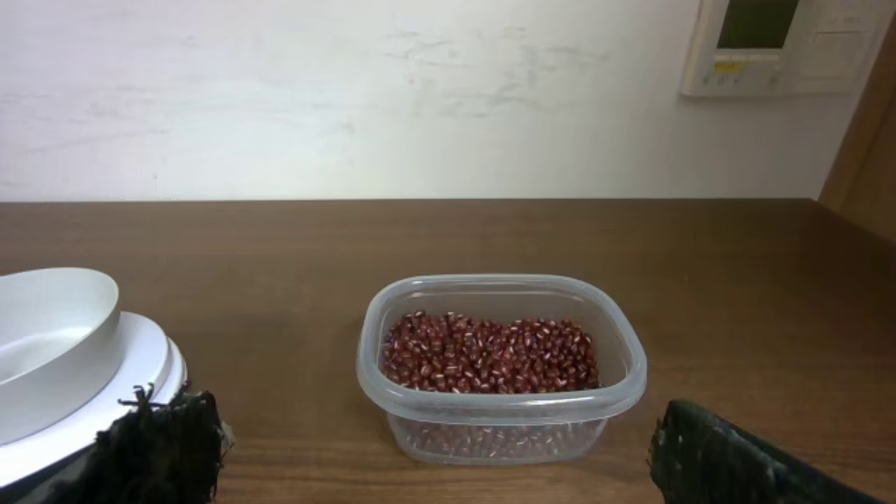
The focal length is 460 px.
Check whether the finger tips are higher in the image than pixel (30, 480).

yes

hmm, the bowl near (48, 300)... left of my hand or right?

left

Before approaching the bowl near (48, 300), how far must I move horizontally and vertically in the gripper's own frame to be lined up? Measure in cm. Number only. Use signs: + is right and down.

-26.6, 8.3

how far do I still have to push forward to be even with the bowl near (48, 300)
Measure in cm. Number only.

18.6

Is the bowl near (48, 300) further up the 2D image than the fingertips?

yes

